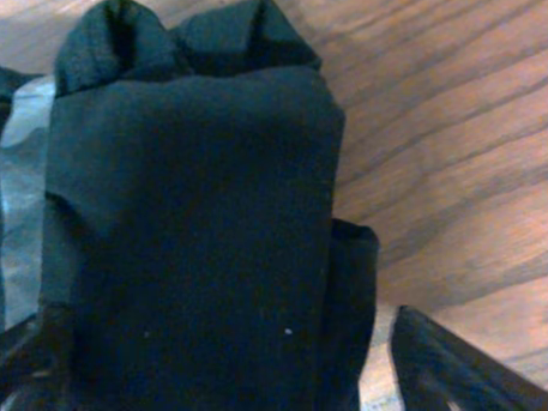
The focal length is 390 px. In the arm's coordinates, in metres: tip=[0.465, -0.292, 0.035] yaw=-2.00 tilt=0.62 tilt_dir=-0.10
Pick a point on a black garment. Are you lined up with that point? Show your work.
Black garment: at (199, 248)
Where the gripper would land if lowered vertically: (230, 336)
Offset right in the image ≈ -0.007 m
Offset up in the image ≈ 0.021 m
Image right, in the arm's axes = (cos(yaw), sin(yaw)) = (cos(-2.00), sin(-2.00)) = (-0.416, -0.909)
Image up, in the arm's axes = (-sin(yaw), cos(yaw)) = (0.909, -0.416)
Move = offset right * image right + offset up * image up = -0.007 * (-0.416, -0.909) + 0.021 * (0.909, -0.416) = (0.022, -0.002) m
New position = tip + move = (0.465, -0.292) + (0.022, -0.002) = (0.487, -0.294) m
Length of the move = sqrt(0.022^2 + (-0.002)^2) = 0.022 m
Lined up (within 0.02 m)? 0.022 >= 0.02, so no
